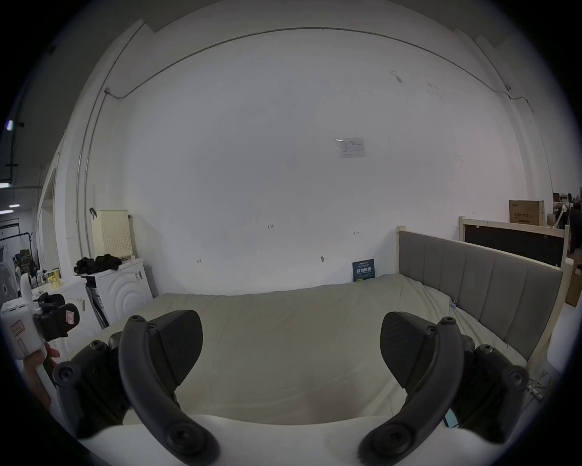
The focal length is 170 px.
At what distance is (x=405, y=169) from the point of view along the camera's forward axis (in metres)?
1.134

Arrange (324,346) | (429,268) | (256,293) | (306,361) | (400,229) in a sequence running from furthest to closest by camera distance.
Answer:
(256,293), (400,229), (429,268), (324,346), (306,361)

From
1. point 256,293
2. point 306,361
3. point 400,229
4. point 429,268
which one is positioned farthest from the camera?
point 256,293

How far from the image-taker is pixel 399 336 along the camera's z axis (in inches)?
2.56

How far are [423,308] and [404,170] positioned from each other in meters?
1.051

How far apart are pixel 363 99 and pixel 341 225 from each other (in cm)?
109.8

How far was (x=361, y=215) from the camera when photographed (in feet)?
3.900

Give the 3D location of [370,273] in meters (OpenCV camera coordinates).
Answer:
(0.614, 0.309, 1.220)

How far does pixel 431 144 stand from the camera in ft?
3.559

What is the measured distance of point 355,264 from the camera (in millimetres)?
1222

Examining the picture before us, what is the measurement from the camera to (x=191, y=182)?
3.974 feet

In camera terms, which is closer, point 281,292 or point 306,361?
point 306,361

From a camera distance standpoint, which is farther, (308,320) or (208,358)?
(308,320)

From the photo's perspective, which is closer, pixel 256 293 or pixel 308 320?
pixel 308 320

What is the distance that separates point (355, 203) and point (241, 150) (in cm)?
93.7

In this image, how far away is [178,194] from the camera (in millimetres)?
1226

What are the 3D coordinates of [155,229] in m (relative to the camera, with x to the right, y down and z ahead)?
(-1.255, -0.034, 1.268)

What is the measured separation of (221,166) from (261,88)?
0.758 m

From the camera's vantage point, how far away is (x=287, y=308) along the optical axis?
927mm

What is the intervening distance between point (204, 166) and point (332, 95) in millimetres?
1186

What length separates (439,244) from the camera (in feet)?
2.152

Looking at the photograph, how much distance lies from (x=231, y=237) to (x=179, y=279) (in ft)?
2.233

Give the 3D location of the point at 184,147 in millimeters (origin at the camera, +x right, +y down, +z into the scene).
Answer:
(-920, -735, 1180)
